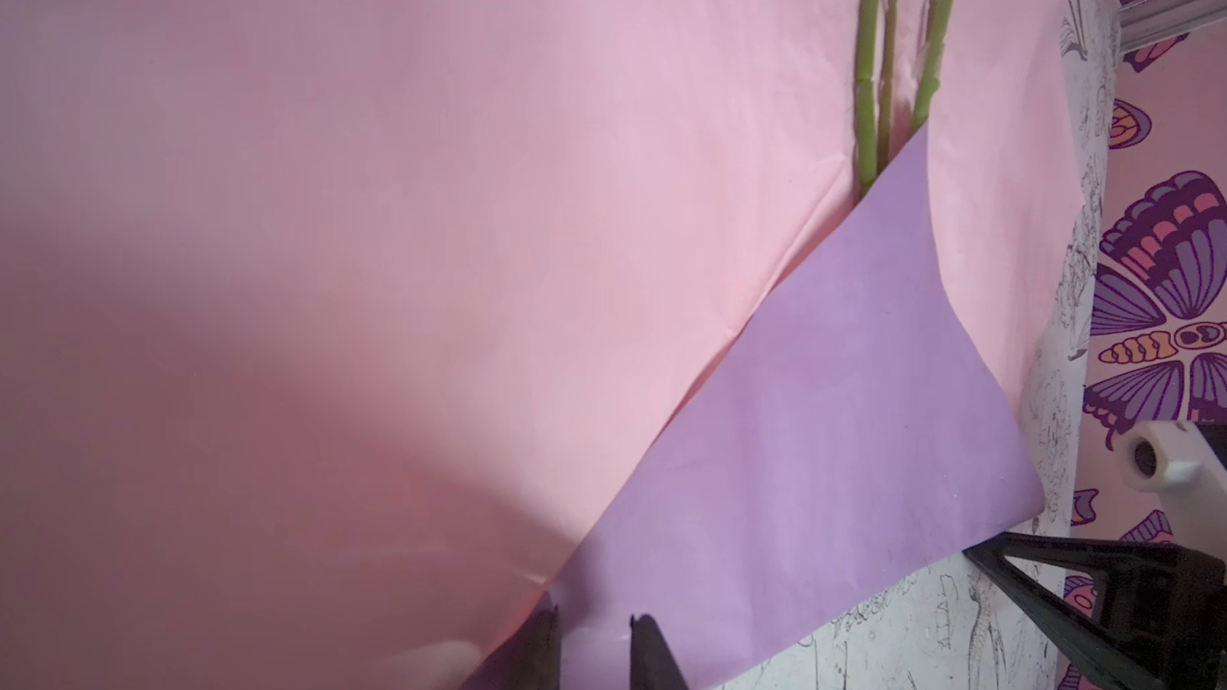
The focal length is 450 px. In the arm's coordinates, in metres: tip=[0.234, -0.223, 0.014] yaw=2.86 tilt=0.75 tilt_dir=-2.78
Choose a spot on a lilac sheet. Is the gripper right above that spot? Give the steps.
Lilac sheet: pixel (839, 463)
Spot straight below the gripper: (567, 627)
Error right in the image ~ 0.106 m
Error up in the image ~ 0.022 m
Image right, in the arm's axes = (cos(yaw), sin(yaw)) = (cos(2.86), sin(2.86)) = (-0.961, 0.278)
Image up, in the arm's axes = (-sin(yaw), cos(yaw)) = (-0.278, -0.961)
Move = error right * image right + error up * image up = 0.106 * (-0.961, 0.278) + 0.022 * (-0.278, -0.961) = (-0.108, 0.008) m
Goal = tip + move = (0.234, -0.223) + (-0.108, 0.008) = (0.126, -0.215) m
Distance to move = sqrt((-0.108)**2 + 0.008**2) = 0.108 m
Lined up (within 0.02 m)? 0.108 >= 0.02, so no
